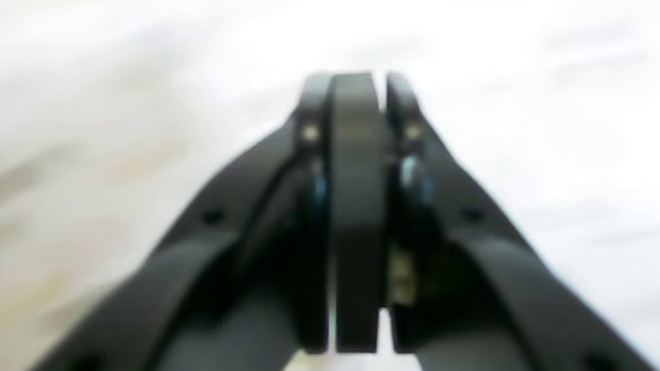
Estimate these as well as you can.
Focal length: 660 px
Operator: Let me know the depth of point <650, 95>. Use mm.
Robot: It's 162 mm away.
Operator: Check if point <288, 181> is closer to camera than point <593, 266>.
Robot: yes
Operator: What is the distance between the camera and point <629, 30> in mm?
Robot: Around 161 mm.
